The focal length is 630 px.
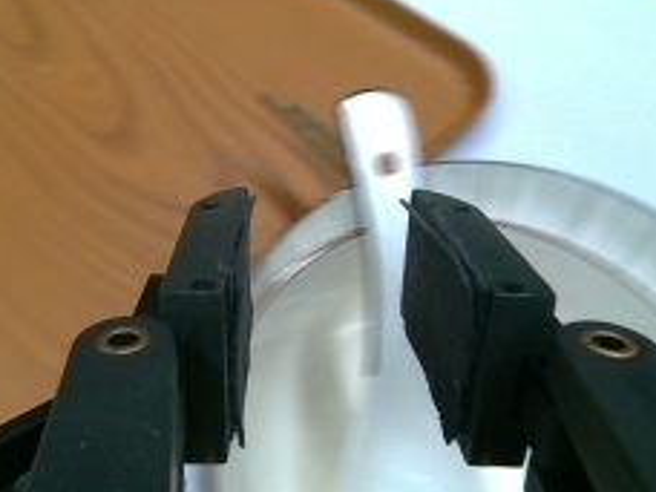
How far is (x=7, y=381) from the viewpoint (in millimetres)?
197

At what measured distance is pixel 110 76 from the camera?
0.900 feet

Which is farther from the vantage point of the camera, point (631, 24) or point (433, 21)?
point (631, 24)

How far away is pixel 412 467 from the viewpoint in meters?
0.165

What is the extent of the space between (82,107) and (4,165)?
0.042 m

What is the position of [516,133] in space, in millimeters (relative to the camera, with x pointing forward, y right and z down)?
(284, 83, -50)

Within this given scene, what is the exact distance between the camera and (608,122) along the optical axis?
0.295 m

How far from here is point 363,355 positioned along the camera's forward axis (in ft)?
0.516

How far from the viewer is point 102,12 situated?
297 mm

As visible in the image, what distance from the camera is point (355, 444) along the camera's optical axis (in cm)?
16.1

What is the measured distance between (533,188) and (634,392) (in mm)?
176

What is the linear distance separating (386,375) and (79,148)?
167mm

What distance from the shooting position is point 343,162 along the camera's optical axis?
262 mm

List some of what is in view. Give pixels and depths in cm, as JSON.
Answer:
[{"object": "handle", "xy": [375, 145], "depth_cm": 15.3}]

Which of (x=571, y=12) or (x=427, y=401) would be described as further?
(x=571, y=12)

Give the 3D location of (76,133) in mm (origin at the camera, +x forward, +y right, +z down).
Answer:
(255, -107, -47)

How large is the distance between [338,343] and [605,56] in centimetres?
24.3

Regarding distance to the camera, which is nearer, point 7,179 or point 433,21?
point 7,179
